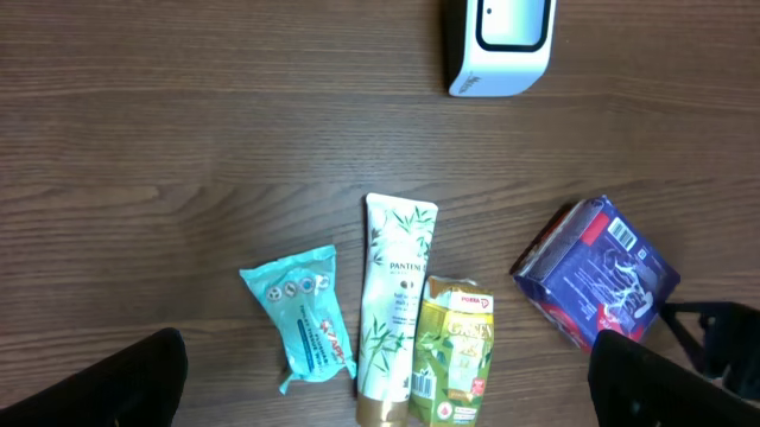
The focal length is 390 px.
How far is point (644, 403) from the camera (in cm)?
6.9
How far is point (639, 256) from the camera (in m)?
0.380
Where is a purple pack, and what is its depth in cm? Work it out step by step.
Position in the image: (595, 278)
Edge pixels: (555, 323), (642, 236)
Apparent size = √((642 - 555)² + (323 - 236)²) = 123 px
Actual size ≈ 12.2 cm
Depth = focal length · actual size / apparent size = 390 · 12.2 / 123 = 38.7 cm
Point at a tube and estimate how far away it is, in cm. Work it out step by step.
Position in the image: (399, 217)
Edge pixels: (361, 309), (418, 312)
Apparent size = √((418 - 361)² + (312 - 309)²) = 57 px
Actual size ≈ 5.3 cm
Depth = focal length · actual size / apparent size = 390 · 5.3 / 57 = 36.3 cm
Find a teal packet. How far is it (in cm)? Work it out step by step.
Position in the image: (291, 284)
Edge pixels: (286, 258), (321, 381)
Apparent size = √((321 - 286)² + (381 - 258)²) = 128 px
Actual size ≈ 11.5 cm
Depth = focal length · actual size / apparent size = 390 · 11.5 / 128 = 35.0 cm
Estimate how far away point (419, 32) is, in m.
0.407
